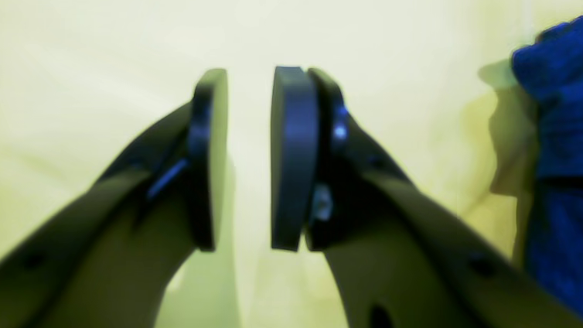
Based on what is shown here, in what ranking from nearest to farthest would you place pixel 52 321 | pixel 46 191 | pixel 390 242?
pixel 52 321 → pixel 390 242 → pixel 46 191

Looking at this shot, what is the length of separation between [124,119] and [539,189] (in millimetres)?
181

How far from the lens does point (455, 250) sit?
0.218 feet

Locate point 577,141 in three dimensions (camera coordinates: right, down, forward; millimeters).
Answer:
(120, -10, 183)

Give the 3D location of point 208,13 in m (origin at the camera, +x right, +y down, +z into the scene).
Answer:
(-0.035, -0.064, 0.172)

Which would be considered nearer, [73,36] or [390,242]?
[390,242]

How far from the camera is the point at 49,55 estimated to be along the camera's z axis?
0.16m

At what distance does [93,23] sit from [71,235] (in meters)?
0.13

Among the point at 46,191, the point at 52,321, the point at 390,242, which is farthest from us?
the point at 46,191

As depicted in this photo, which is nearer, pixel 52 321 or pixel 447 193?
pixel 52 321

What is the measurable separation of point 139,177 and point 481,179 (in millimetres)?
164

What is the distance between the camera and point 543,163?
18.9cm

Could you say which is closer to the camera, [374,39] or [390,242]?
[390,242]

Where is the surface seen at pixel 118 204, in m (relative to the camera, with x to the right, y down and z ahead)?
(-0.030, 0.007, 0.072)

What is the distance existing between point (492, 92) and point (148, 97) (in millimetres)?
155

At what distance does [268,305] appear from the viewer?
0.18 metres

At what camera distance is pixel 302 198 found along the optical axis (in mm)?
96

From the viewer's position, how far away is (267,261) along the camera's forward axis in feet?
0.58

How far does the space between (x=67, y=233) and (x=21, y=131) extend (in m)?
0.12

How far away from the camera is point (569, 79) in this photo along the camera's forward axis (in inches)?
7.39

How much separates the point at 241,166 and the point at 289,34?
0.06 metres

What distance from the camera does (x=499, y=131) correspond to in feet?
0.65

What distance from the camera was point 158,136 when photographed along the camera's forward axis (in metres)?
0.09
